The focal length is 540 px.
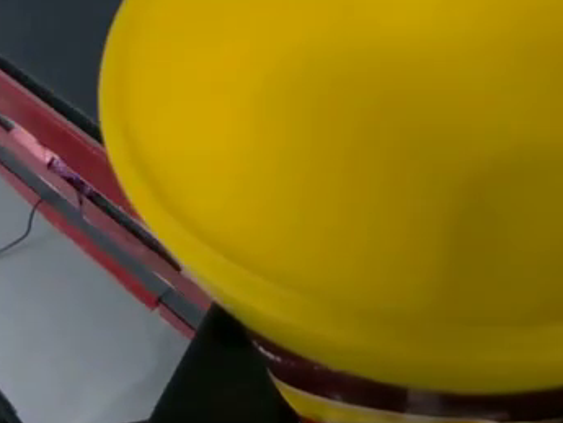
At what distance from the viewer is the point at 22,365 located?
1364 millimetres

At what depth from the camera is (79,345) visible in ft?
4.41

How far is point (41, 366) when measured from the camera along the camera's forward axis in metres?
1.35

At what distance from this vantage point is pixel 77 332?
136.0 cm

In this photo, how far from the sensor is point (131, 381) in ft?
4.17

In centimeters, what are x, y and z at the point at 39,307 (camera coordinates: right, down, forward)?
(-58.9, 23.8, 141.5)

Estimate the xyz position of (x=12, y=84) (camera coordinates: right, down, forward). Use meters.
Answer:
(-0.202, -0.097, 0.434)

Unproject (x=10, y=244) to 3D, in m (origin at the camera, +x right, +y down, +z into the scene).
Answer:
(-0.704, 0.085, 1.514)

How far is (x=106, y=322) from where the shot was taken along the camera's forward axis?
4.429 ft

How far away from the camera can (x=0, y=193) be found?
1592 millimetres

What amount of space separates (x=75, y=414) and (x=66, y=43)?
41.68 inches

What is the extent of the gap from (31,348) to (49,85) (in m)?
1.13

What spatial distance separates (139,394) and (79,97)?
991 mm

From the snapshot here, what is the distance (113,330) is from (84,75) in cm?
102.3

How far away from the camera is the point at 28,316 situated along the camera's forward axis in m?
1.42

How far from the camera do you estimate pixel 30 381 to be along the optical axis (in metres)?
1.34
